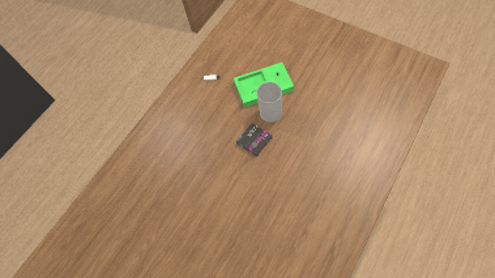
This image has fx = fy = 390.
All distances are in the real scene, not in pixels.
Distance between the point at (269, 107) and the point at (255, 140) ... 101 mm
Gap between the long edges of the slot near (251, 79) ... 39 mm
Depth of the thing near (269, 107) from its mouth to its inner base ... 102 mm
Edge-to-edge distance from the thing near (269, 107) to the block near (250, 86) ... 13 mm
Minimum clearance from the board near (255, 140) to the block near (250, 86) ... 65 mm
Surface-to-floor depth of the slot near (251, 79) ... 12 mm
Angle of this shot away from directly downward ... 28 degrees
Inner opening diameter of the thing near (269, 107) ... 64 mm
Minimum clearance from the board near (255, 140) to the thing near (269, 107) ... 32 mm
